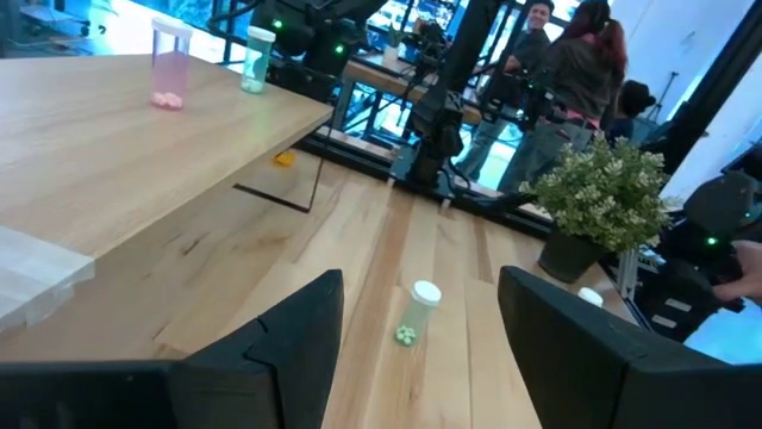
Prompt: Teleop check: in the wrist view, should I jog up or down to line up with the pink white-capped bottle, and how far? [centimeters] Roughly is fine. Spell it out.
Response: up: nine centimetres

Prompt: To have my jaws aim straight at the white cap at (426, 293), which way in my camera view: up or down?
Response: down

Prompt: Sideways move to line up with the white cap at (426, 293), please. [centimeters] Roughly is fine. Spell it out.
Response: right: three centimetres

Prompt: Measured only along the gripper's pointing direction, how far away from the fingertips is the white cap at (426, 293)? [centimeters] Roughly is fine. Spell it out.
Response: twenty-one centimetres

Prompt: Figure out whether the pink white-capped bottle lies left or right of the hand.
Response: left

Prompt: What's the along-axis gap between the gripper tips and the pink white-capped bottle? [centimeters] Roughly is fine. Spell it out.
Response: twenty centimetres

